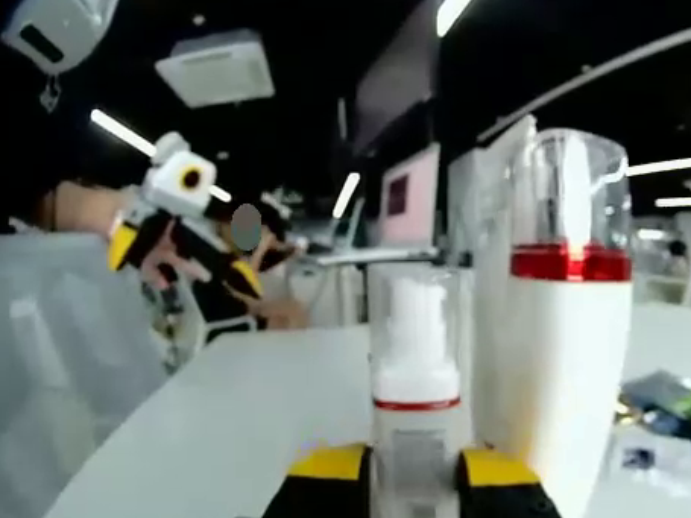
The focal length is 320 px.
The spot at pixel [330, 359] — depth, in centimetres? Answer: 38.8 centimetres
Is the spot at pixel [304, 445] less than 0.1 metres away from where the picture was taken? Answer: no
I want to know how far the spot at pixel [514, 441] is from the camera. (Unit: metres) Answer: 0.091 metres
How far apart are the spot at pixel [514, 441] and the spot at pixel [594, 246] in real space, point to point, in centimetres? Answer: 7.5 centimetres
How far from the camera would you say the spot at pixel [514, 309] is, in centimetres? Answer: 10.1 centimetres
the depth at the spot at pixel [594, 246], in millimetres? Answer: 77 millimetres
